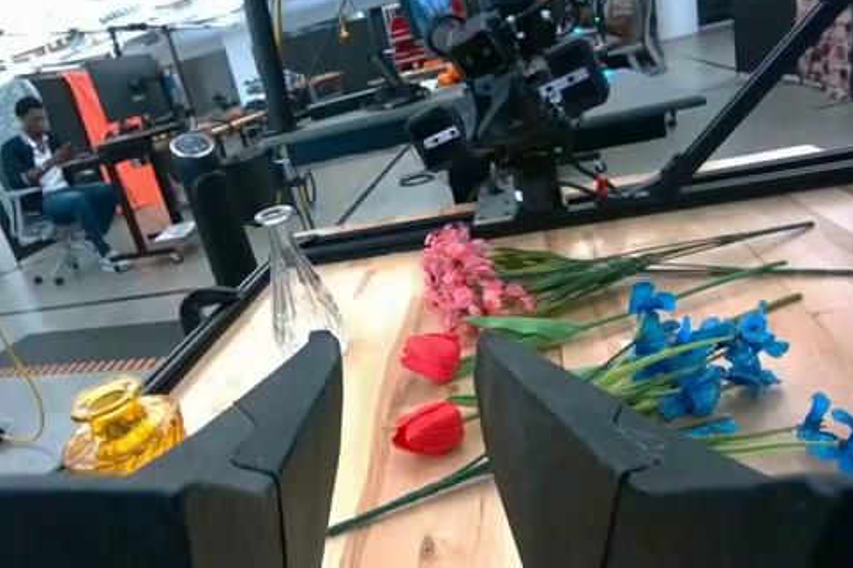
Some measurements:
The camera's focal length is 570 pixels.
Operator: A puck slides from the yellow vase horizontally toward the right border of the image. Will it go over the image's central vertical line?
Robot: yes
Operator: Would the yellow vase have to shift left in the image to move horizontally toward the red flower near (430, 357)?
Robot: no
